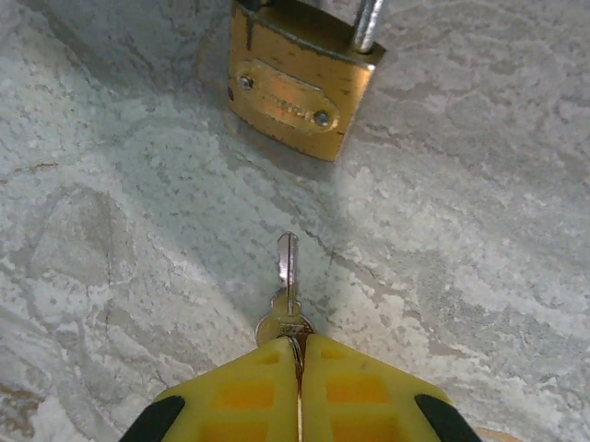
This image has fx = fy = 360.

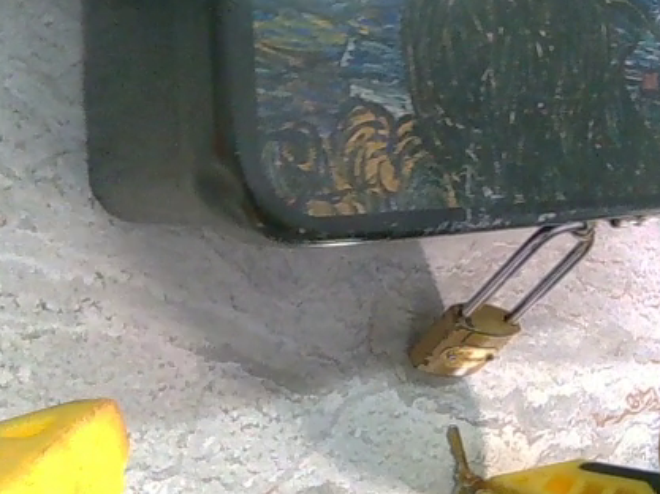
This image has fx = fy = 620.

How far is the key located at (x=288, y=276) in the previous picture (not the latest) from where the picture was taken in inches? 3.7
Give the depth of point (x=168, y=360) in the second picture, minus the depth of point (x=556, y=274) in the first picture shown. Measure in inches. 3.4
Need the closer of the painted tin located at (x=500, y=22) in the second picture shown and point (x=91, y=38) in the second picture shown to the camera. painted tin located at (x=500, y=22) in the second picture shown
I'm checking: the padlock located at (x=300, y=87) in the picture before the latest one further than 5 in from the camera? Nope
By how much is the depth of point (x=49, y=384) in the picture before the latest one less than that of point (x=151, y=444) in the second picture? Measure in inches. 2.3
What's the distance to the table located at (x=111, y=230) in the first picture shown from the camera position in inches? 4.0
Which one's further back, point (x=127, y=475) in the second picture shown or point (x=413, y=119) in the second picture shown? point (x=127, y=475) in the second picture shown
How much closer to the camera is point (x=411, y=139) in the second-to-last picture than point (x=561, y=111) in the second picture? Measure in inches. 1.5
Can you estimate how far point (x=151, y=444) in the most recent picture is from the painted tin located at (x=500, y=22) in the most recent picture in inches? 5.3
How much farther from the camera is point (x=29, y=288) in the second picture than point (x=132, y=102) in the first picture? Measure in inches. 2.0
